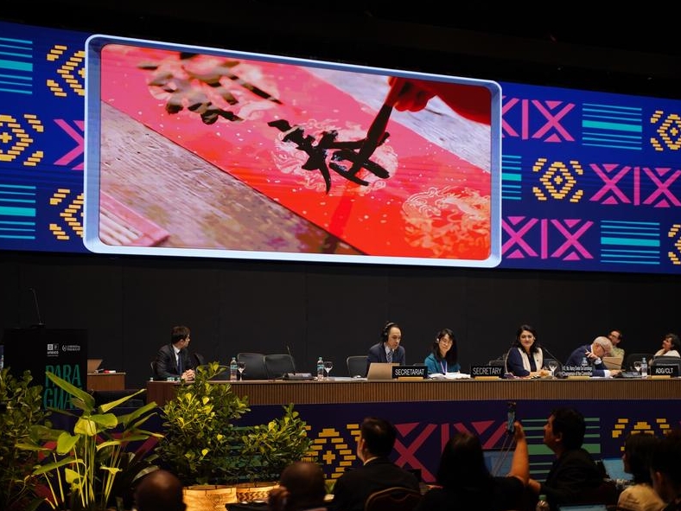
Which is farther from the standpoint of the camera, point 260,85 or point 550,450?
point 260,85

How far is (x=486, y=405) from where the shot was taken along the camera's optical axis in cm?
639

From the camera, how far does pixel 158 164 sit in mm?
8466

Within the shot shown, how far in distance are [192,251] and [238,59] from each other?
1.90 metres

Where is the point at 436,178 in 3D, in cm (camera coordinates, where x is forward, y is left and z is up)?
(959, -99, 79)

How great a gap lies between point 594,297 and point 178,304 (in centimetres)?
474

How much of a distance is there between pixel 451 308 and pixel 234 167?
9.49ft

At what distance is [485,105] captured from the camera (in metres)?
9.89

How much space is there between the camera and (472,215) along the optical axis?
9712mm

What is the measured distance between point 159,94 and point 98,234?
1.40 m

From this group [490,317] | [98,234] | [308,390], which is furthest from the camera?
[490,317]

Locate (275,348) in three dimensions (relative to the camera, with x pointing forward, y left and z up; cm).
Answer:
(930, 65, -93)

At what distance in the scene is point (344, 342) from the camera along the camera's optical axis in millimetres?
9588

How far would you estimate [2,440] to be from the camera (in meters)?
3.69

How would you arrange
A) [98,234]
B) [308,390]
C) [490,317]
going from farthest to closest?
[490,317], [98,234], [308,390]

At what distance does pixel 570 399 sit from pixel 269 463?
126 inches

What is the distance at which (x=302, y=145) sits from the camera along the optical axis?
9.07 m

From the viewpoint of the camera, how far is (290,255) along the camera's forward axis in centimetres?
904

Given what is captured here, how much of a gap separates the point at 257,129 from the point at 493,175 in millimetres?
2623

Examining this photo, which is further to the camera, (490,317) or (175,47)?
(490,317)

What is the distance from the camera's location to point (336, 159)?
9204 mm

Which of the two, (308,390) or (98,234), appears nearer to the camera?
(308,390)

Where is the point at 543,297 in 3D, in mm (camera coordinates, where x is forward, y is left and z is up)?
(10383, -2254, -471)
